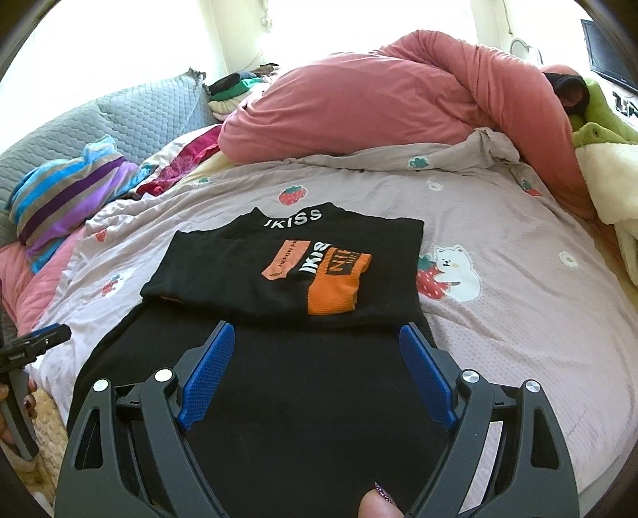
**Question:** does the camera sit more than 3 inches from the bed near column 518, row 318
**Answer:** yes

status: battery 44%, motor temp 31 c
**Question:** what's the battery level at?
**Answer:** the battery is at 44%.

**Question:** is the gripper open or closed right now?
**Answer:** it's open

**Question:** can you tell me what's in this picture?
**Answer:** a black shirt with white lettering and orange patches is laid out on a bed with a strawberry-patterned sheet, with a bunched-up pink duvet and a striped pillow behind it and a gripper in front.

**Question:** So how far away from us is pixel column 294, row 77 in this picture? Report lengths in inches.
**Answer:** ~18.6 inches

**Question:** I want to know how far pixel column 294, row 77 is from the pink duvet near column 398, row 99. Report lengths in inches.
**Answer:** ~10.3 inches

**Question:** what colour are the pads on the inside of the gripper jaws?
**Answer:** the pads are blue.

